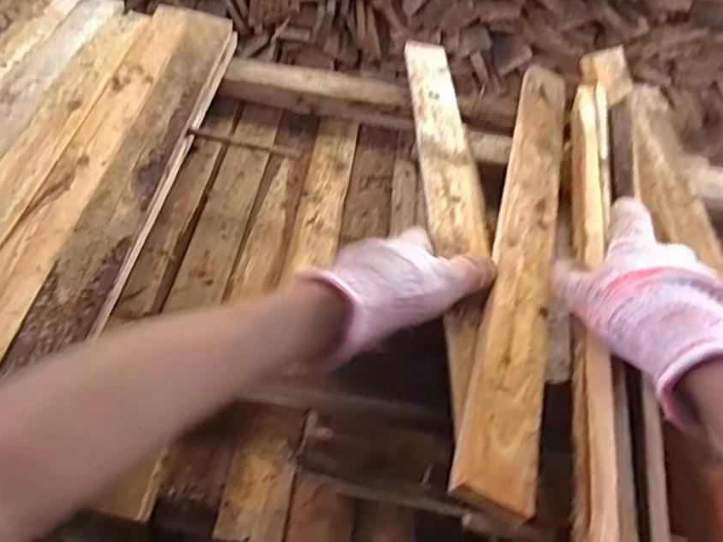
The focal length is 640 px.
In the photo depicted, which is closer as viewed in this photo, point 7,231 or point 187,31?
point 7,231

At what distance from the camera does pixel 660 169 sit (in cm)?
59.9

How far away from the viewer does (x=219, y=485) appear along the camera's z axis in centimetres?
40.4

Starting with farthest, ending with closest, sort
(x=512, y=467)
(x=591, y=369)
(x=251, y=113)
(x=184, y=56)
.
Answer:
(x=251, y=113) > (x=184, y=56) > (x=591, y=369) > (x=512, y=467)

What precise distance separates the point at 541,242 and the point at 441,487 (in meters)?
0.219

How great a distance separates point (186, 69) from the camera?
573 mm

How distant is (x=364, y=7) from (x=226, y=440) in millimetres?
1084

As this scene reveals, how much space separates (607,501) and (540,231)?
8.62 inches

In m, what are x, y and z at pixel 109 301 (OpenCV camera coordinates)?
(-0.174, 0.021, 0.425)

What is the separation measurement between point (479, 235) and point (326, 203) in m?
0.149

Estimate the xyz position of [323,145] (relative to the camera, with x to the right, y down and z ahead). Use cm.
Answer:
(-4.1, -12.7, 63.6)

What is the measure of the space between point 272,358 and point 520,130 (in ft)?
1.187

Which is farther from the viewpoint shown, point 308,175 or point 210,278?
point 308,175

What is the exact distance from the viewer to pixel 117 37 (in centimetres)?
59.8

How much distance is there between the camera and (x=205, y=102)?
58.1 centimetres

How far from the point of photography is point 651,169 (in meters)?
0.592

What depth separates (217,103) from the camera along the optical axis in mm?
654

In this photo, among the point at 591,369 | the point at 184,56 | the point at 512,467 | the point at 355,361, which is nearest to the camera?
the point at 512,467

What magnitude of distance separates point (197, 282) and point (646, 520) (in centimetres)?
33.4

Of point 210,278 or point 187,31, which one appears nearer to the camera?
point 210,278

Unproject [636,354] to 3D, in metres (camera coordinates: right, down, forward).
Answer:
(0.148, 0.045, 0.372)

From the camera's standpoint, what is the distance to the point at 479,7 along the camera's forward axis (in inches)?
49.03

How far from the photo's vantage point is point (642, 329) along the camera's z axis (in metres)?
0.370
